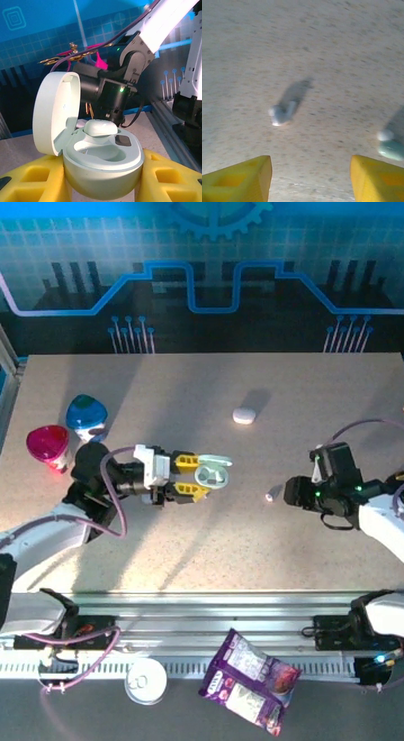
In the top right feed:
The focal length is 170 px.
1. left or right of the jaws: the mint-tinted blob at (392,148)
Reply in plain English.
In the photo, the mint-tinted blob at (392,148) is found to the right of the gripper.
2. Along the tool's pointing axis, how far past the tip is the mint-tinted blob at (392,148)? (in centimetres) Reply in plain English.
The approach-axis offset between the TCP and the mint-tinted blob at (392,148) is 3.5 cm.
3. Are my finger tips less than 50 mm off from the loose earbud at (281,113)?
no
